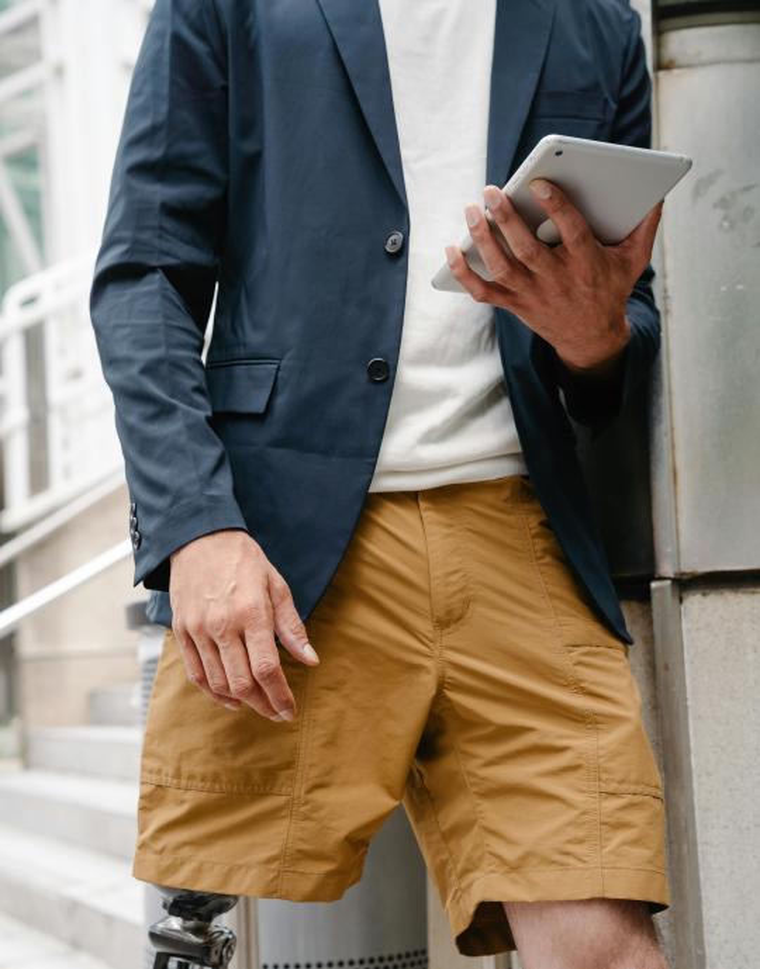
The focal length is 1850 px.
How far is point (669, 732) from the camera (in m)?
1.81
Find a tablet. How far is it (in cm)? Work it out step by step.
Pixel: (587, 189)
Opposite edges: (432, 279), (683, 155)
Size in pixels = sqrt((683 - 432)^2 + (279 - 155)^2) = 280 px
Physical size: about 21.0 cm
Distance from the camera = focal length * physical size / size in pixels = 1850 * 21.0 / 280 = 138.8 cm
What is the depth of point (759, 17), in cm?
185.4
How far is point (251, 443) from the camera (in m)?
1.52
